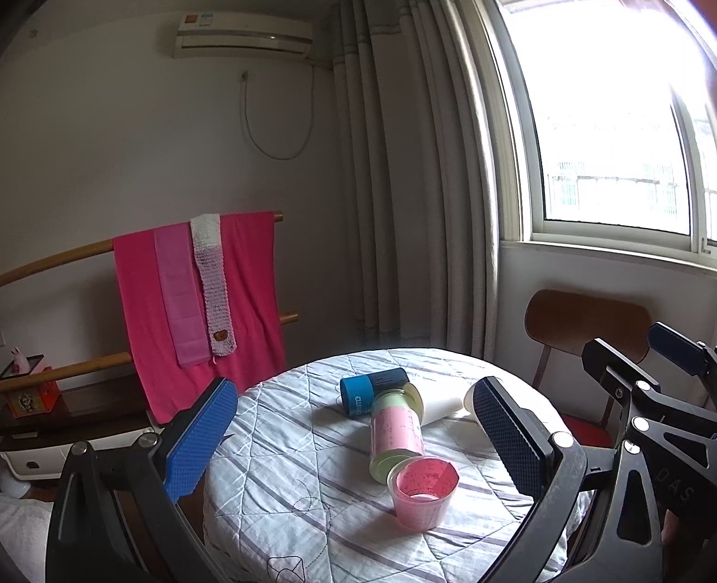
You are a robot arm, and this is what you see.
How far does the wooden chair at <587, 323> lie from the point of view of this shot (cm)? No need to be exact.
65 centimetres
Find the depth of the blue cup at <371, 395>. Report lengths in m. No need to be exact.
0.43 metres
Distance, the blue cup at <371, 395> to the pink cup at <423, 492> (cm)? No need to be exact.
18 centimetres
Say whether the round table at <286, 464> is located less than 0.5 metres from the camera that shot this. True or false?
true
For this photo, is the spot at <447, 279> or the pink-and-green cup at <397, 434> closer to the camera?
the pink-and-green cup at <397, 434>
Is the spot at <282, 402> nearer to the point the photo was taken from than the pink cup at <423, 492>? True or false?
false
